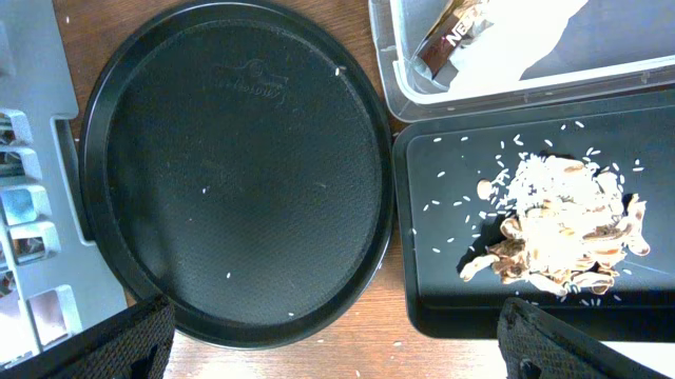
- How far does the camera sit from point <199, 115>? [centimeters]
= 37
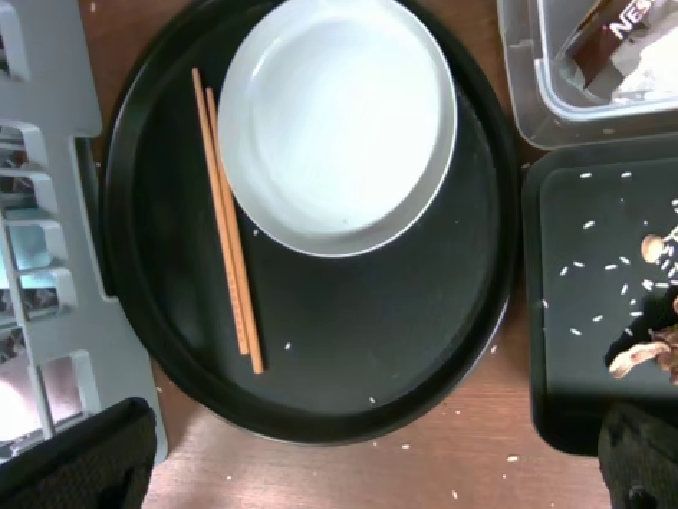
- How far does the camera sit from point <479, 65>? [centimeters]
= 29
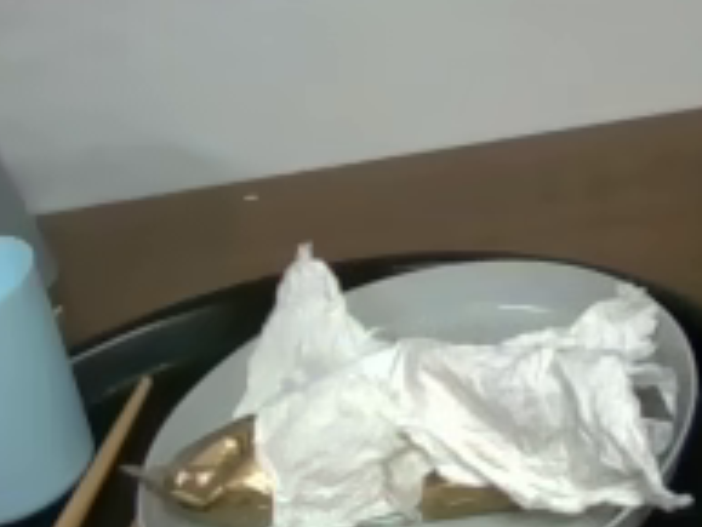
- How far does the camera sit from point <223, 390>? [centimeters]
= 45
